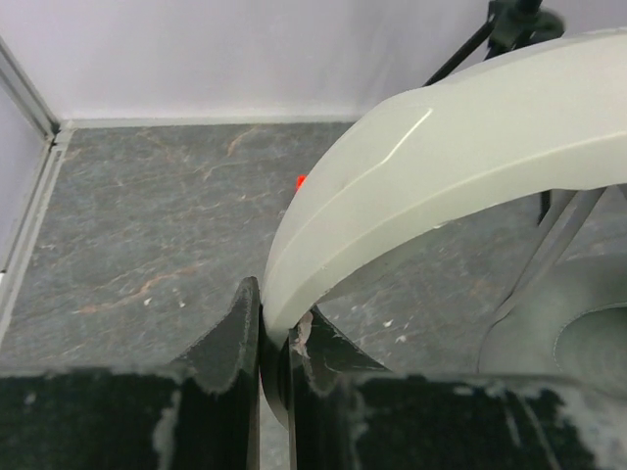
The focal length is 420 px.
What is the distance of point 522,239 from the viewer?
2.004 feet

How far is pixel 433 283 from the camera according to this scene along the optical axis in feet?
1.881

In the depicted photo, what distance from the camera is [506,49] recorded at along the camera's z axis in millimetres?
381

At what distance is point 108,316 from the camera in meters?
0.535

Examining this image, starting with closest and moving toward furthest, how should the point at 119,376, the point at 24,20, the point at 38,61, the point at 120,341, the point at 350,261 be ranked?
the point at 119,376
the point at 350,261
the point at 120,341
the point at 24,20
the point at 38,61

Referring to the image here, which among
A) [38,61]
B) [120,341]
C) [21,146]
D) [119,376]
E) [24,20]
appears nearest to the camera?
[119,376]

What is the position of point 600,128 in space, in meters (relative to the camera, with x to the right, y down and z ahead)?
(0.043, -0.016, 0.066)

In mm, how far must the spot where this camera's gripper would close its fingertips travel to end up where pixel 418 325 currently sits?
432

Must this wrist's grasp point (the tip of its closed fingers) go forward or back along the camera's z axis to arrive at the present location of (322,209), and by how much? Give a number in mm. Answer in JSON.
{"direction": "back", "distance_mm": 54}

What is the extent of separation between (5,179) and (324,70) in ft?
1.748

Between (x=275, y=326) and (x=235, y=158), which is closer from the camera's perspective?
(x=275, y=326)

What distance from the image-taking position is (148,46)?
61.3 centimetres

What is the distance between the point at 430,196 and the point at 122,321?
544 mm

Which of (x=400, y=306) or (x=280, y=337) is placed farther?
(x=400, y=306)

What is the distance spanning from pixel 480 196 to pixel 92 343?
1.841 ft

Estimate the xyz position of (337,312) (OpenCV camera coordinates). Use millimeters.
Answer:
(30, 100, 549)

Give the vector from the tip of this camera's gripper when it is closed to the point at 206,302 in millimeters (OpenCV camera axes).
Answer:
(-129, 70, 402)

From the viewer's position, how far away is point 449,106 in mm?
82

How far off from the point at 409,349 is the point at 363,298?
0.276ft

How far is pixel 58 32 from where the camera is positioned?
584 mm

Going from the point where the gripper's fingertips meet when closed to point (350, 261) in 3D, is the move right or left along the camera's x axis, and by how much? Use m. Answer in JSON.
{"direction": "right", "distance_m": 0.021}

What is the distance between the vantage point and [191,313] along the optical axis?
21.30 inches

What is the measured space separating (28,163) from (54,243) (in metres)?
0.198

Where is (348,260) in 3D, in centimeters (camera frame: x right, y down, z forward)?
(0.7, 0.5, 8.7)

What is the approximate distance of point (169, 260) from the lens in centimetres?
57.8

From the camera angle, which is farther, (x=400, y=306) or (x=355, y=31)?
(x=355, y=31)

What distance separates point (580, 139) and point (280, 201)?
0.576 m
